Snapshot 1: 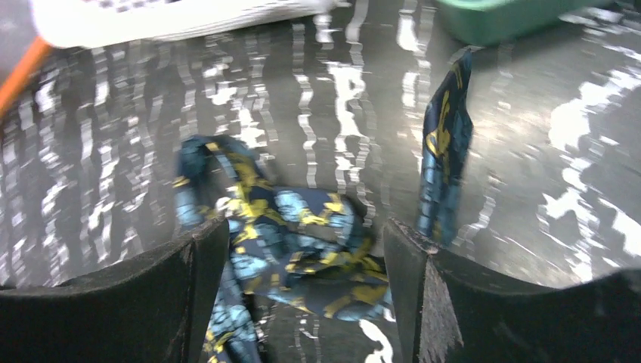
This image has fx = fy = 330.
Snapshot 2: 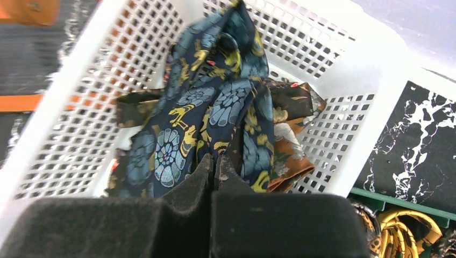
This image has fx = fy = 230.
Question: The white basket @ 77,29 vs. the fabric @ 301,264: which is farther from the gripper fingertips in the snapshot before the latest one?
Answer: The white basket.

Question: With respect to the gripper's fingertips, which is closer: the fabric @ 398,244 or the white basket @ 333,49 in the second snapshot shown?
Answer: The white basket.

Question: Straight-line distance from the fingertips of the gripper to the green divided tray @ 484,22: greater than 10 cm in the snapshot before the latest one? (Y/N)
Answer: Y.

